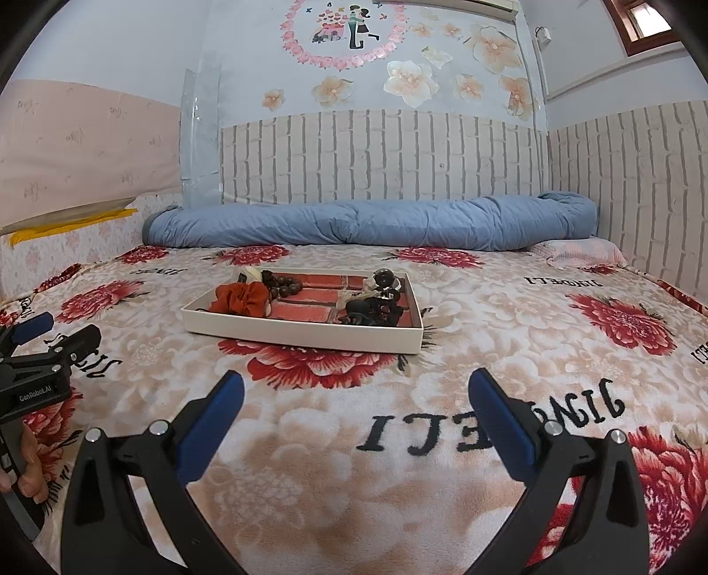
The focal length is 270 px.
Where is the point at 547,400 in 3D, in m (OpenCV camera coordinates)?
(0.189, 0.109, 0.203)

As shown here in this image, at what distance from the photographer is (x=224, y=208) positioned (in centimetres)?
104.2

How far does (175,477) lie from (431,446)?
0.19m

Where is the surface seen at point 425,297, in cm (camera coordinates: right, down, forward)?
(12.9, 1.3, 48.9)

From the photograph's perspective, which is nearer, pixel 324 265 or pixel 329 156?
pixel 324 265

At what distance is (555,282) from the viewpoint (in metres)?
0.56

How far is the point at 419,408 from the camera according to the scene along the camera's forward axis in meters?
0.23

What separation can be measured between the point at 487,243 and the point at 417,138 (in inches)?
27.04

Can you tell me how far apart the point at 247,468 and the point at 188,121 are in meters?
1.75

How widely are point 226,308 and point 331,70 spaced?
139.4cm

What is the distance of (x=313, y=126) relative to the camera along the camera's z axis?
120.4 centimetres

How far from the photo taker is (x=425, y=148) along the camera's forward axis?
3.932 ft

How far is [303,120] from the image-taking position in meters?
1.20

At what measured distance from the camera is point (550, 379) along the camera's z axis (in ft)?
0.77

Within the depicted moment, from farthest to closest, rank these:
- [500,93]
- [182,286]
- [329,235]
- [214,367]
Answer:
1. [500,93]
2. [329,235]
3. [182,286]
4. [214,367]

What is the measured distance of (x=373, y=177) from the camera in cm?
127.4

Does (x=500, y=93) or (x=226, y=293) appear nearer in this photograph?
(x=226, y=293)

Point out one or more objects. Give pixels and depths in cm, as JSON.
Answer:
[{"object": "orange scrunchie", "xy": [241, 297], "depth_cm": 37.3}, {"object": "shallow white tray", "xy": [301, 338], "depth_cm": 32.3}]
